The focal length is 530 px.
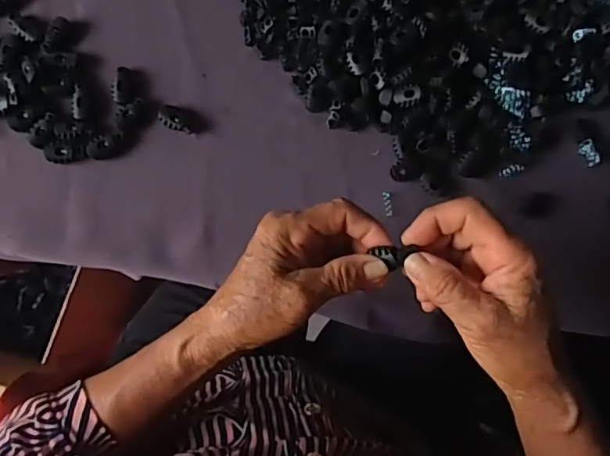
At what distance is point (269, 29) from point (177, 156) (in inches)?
4.84

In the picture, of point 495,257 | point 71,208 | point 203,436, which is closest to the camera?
point 495,257

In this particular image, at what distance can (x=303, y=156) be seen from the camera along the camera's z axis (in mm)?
418

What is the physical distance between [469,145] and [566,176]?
0.090 meters

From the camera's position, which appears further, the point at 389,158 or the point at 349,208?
the point at 389,158

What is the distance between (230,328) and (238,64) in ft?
0.735

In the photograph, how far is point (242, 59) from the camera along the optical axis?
420 mm

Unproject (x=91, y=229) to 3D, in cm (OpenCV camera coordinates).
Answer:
(-16.2, 0.1, 40.1)

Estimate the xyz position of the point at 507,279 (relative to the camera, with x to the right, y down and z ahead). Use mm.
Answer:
(110, 28, 285)

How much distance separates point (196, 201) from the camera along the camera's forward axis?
411 millimetres

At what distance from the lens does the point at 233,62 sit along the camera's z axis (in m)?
0.420

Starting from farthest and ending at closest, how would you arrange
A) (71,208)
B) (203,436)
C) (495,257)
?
(71,208), (203,436), (495,257)

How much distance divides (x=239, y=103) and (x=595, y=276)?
33.5 centimetres

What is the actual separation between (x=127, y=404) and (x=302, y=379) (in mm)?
165

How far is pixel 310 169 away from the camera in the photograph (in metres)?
0.419

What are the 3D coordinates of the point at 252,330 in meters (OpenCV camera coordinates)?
(-0.030, 0.058, 0.296)

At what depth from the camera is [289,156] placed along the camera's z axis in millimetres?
416

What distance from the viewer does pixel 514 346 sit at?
11.01 inches

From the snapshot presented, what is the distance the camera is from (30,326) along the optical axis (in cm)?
87.7

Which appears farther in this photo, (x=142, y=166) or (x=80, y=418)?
(x=142, y=166)

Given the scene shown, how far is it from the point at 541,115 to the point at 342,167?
16.6cm

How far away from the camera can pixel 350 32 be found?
0.396 meters
